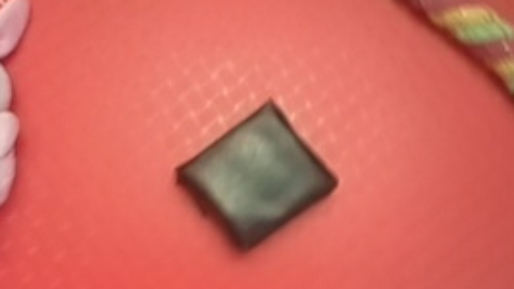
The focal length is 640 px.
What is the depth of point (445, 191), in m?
0.259
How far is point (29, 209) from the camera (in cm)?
26.0
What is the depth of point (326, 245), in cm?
25.7
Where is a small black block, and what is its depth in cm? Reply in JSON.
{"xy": [258, 174], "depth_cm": 23.9}
